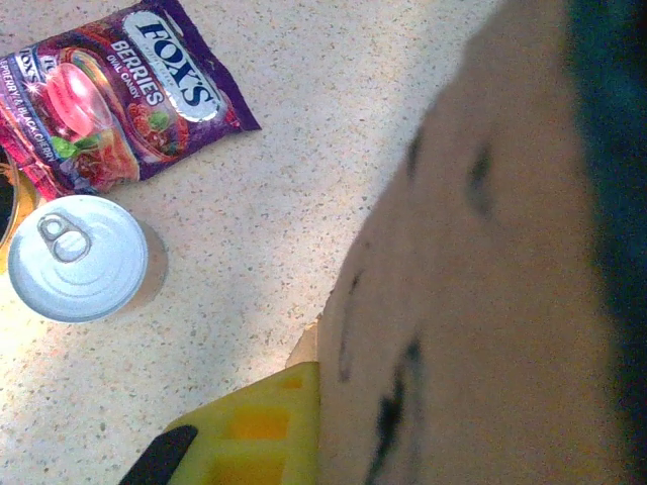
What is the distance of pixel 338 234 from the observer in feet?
1.056

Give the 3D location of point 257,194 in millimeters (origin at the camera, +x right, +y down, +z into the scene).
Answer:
(-53, -38, 315)

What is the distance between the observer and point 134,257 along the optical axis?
0.770ft

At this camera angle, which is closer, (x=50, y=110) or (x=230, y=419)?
(x=230, y=419)

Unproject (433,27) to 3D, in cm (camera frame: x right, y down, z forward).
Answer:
(10.4, -20.3, 36.9)

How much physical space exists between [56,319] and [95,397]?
0.273 feet

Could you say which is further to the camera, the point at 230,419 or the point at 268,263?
the point at 268,263

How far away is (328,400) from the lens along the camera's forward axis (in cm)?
7.2

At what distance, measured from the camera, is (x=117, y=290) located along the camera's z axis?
0.230m

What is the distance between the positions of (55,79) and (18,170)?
0.219ft

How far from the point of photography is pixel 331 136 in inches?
13.13

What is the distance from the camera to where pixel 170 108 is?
10.97 inches

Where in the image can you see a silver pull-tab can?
[76,258]

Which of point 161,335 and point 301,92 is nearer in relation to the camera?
point 161,335

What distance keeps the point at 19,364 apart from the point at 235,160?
0.209m

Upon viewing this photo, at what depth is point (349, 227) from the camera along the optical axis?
32.5cm

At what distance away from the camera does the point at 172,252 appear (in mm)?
296

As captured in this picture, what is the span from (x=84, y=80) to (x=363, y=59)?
0.730ft
